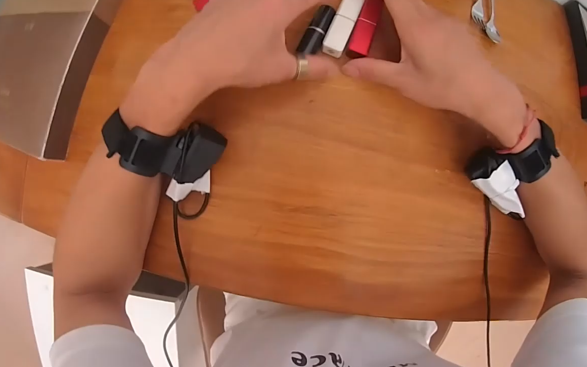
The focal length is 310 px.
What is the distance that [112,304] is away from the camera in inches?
9.26

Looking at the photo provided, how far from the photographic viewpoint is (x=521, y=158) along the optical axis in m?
0.226

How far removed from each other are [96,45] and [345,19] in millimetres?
281

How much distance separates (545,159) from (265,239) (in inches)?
11.09

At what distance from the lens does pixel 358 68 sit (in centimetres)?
27.8

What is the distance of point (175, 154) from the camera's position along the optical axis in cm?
24.0

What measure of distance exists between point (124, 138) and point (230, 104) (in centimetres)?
12.6

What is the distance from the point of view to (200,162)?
0.810ft

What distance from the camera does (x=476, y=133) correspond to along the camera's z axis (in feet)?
0.974

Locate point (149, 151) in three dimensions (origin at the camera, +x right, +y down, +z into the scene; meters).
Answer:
(-0.107, -0.024, 0.214)

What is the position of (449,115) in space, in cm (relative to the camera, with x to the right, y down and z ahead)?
(16.7, -7.1, 29.6)

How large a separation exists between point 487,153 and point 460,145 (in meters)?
0.053

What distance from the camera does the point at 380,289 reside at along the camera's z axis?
0.969 feet

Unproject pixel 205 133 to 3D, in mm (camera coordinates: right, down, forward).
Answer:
(-72, -41, 243)

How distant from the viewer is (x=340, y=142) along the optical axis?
11.53 inches

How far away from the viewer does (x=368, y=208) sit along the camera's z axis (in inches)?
11.53

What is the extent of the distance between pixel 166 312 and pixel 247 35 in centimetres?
47.9

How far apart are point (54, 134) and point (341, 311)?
0.362 meters
